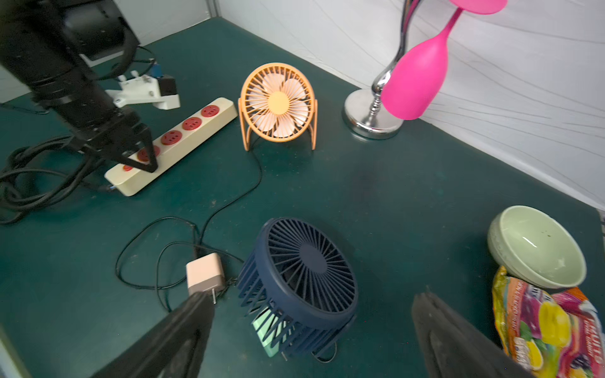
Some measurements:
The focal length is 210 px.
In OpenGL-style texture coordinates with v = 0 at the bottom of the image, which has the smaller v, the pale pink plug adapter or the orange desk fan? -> the pale pink plug adapter
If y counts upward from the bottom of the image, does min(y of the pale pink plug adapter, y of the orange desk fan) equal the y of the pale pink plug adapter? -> yes
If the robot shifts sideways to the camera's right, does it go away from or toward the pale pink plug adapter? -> away from
